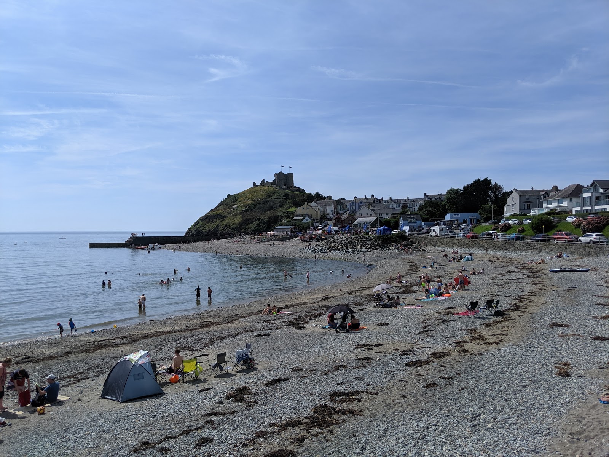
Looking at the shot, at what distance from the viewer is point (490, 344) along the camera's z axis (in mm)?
14922

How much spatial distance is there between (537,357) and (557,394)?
9.90ft

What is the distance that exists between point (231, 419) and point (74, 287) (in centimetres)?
4196

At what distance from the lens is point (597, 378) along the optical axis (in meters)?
10.8

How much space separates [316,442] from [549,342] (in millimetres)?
10415

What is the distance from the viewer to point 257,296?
36.2 meters

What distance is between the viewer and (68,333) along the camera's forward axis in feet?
81.3

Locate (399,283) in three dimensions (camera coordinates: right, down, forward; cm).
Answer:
(907, 529, 3644)

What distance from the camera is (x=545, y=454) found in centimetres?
761

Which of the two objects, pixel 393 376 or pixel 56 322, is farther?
pixel 56 322

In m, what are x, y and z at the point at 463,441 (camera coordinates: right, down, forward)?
(3.42, 4.60, 8.23)

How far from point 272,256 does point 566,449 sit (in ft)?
235

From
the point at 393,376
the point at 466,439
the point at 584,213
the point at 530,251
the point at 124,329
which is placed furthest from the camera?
the point at 584,213

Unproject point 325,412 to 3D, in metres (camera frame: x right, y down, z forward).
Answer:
(0.55, 4.89, 10.16)

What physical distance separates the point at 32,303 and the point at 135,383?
1138 inches

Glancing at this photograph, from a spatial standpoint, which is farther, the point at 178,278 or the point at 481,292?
the point at 178,278

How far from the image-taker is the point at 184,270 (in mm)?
59094

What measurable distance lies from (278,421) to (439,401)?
4359 mm

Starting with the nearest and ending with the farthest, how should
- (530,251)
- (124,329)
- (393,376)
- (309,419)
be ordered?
(309,419) < (393,376) < (124,329) < (530,251)

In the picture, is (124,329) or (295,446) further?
(124,329)

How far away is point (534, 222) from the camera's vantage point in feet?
177

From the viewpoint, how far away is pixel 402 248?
68.0m

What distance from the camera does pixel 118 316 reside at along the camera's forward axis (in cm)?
2952
